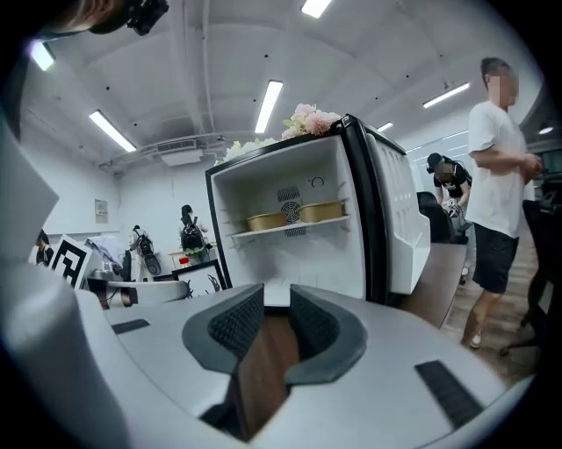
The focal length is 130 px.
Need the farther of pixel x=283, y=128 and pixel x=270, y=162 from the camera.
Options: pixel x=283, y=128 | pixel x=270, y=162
pixel x=283, y=128
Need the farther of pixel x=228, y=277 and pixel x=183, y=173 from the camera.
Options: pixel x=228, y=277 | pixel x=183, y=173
pixel x=183, y=173
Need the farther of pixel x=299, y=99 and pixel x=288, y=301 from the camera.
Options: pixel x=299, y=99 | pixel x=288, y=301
pixel x=299, y=99
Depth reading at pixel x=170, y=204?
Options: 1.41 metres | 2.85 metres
2.85 metres
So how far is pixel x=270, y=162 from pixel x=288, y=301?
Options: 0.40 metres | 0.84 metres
0.40 metres
